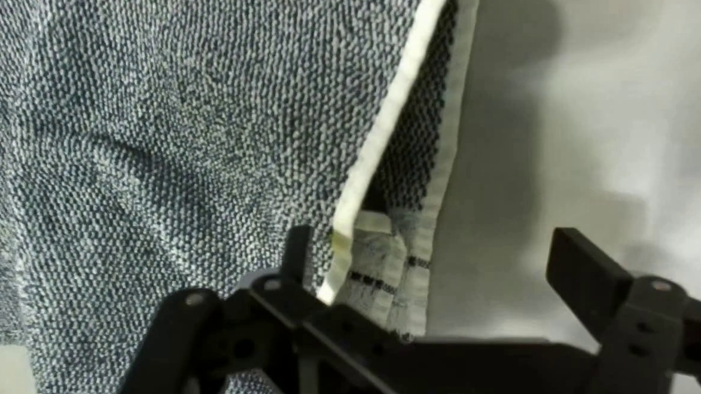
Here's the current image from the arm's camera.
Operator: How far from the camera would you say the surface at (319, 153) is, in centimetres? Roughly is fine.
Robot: About 18cm.
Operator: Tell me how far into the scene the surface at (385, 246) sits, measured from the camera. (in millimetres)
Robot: About 201mm.
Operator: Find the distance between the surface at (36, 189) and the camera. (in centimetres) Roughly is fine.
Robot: About 22cm.
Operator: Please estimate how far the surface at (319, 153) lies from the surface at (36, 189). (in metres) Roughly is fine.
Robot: About 0.15m.
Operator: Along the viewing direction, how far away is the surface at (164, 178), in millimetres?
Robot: About 209mm.
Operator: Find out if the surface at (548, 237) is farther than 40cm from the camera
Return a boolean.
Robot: False
